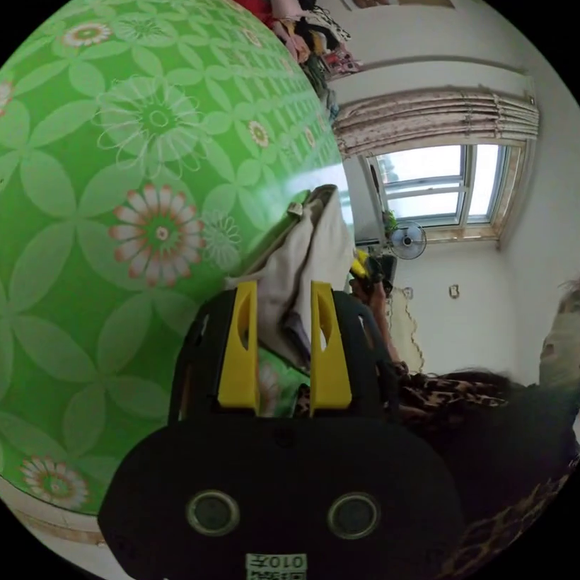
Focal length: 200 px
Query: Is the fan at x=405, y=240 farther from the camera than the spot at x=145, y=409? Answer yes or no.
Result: Yes.
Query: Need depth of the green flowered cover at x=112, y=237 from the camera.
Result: 0.13 meters.
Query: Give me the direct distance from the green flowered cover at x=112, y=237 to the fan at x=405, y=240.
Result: 3.47 meters.
